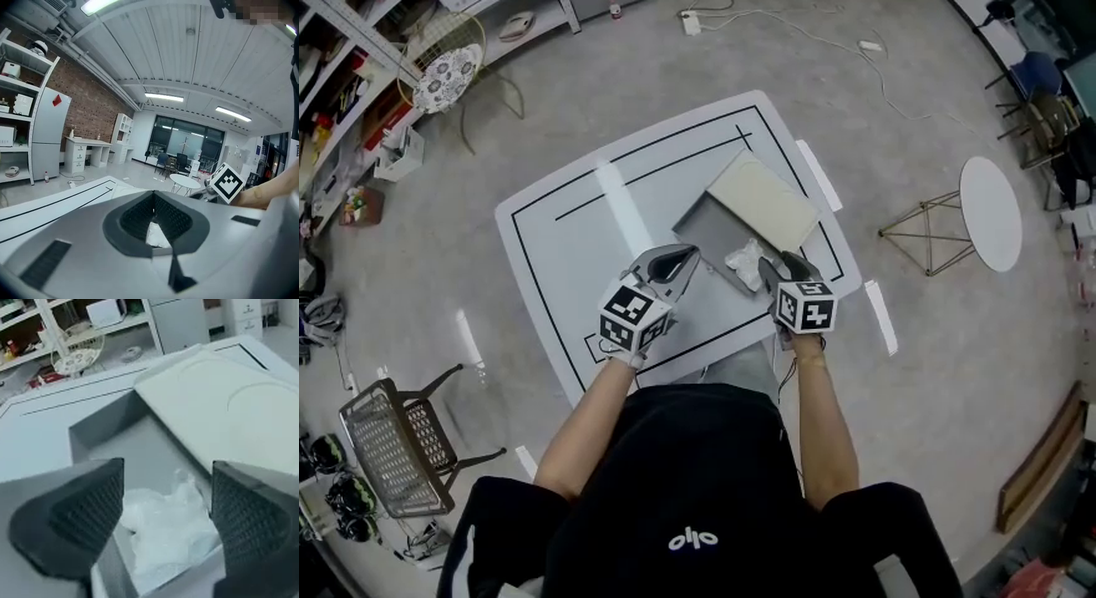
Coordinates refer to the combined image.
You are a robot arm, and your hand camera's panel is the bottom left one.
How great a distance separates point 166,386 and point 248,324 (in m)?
2.14

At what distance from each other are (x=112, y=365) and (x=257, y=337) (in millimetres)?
1707

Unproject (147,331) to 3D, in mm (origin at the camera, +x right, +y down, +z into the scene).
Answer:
(-56, -1471, 2202)

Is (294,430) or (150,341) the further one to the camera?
(150,341)

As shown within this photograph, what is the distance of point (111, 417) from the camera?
31.3cm

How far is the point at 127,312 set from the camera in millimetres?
1758

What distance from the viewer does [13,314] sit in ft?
5.14

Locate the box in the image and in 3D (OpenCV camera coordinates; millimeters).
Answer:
(142, 452), at (-10, 6, 302)

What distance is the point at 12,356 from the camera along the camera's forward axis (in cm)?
195.8

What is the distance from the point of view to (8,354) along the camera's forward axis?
1.93 meters

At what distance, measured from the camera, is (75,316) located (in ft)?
6.59

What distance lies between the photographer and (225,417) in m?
0.19

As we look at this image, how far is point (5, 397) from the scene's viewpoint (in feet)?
7.19

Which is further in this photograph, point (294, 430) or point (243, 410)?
point (243, 410)

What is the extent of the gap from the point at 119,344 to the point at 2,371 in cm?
163.9

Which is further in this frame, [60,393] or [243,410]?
[60,393]

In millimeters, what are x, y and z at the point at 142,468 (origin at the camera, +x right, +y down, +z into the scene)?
(-9, 27, 287)

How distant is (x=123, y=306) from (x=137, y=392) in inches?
75.72
